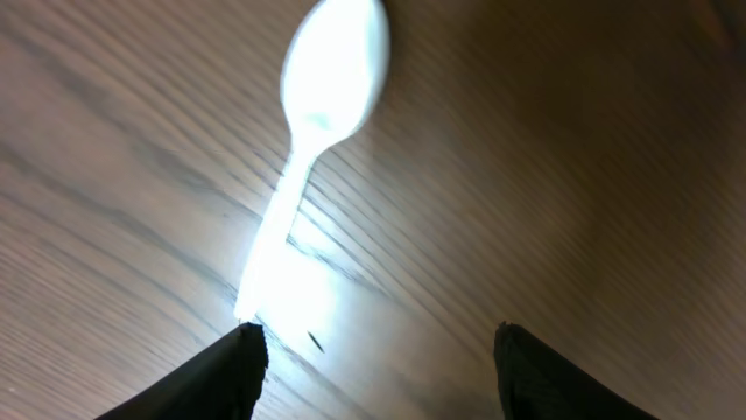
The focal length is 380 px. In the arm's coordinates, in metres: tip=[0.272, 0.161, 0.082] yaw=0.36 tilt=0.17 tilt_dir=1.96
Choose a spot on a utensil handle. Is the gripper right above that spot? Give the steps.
Utensil handle: pixel (265, 254)
Going straight down, the gripper lands at: (375, 224)
Offset right in the image ≈ -0.056 m
Offset up in the image ≈ -0.016 m
Image right, in the arm's axes = (cos(yaw), sin(yaw)) = (cos(0.36), sin(0.36)) = (0.936, 0.352)
Image up, in the arm's axes = (-sin(yaw), cos(yaw)) = (-0.352, 0.936)
Move = offset right × image right + offset up × image up = -0.056 × (0.936, 0.352) + (-0.016) × (-0.352, 0.936) = (-0.047, -0.035) m
New position = tip + move = (0.272, 0.161) + (-0.047, -0.035) = (0.225, 0.126) m
Distance to move = √((-0.047)² + (-0.035)²) = 0.059 m
Lined up (within 0.02 m)? 0.059 ≥ 0.02, so no
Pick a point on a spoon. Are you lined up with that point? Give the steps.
Spoon: pixel (335, 68)
Going straight down, the gripper lands at: (375, 224)
Offset right in the image ≈ -0.017 m
Offset up in the image ≈ 0.073 m
Image right, in the arm's axes = (cos(yaw), sin(yaw)) = (cos(0.36), sin(0.36)) = (0.936, 0.352)
Image up, in the arm's axes = (-sin(yaw), cos(yaw)) = (-0.352, 0.936)
Move = offset right × image right + offset up × image up = -0.017 × (0.936, 0.352) + 0.073 × (-0.352, 0.936) = (-0.042, 0.062) m
New position = tip + move = (0.272, 0.161) + (-0.042, 0.062) = (0.230, 0.223) m
Distance to move = √((-0.042)² + 0.062²) = 0.075 m
Lined up (within 0.02 m)? 0.075 ≥ 0.02, so no
